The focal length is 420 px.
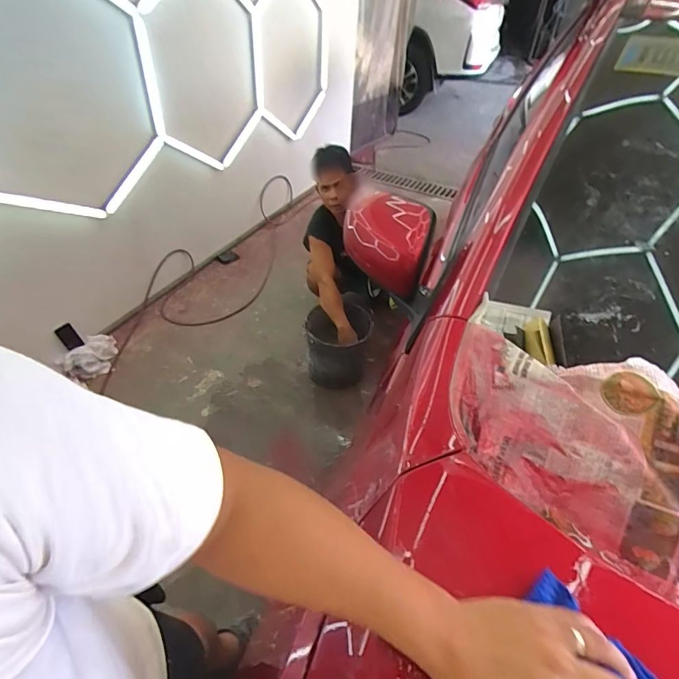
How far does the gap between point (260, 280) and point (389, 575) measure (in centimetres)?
228.0

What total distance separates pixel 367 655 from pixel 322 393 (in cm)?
152.5

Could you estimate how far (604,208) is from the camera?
0.604m

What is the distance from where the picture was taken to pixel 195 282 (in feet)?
8.729

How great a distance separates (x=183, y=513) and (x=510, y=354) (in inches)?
16.14

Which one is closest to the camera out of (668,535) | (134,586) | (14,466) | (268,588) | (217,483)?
(14,466)

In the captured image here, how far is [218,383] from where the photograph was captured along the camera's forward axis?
200.7 cm

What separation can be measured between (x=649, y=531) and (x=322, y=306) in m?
1.681

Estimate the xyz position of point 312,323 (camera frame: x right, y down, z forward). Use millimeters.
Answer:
(-124, -73, 1909)

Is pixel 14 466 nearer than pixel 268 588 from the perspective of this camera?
Yes

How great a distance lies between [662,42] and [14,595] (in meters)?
1.037

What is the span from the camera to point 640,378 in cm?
45.3

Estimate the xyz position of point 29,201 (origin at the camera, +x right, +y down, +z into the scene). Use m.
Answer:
(-1.393, -0.617, 1.880)

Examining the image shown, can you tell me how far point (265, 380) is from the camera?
2.013 metres

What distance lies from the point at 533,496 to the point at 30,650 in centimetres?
46.5

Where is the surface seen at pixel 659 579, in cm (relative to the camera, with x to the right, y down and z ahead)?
(31.3, 23.4, 41.0)

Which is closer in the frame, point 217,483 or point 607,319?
point 217,483

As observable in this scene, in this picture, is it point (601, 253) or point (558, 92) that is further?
point (558, 92)

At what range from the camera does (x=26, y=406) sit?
194mm

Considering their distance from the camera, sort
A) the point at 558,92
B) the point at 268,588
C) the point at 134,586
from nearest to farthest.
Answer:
the point at 134,586 < the point at 268,588 < the point at 558,92

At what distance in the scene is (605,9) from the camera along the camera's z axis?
0.880 metres

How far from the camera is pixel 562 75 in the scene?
774mm

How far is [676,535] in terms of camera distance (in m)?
0.410
